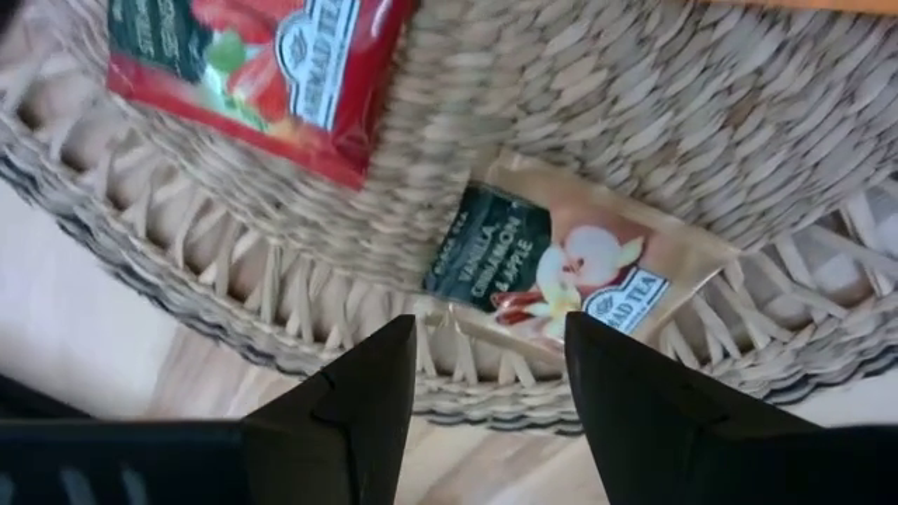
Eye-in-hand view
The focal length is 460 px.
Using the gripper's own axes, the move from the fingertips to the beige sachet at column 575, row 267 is 2.6 cm right, 0.7 cm up and 2.7 cm forward.
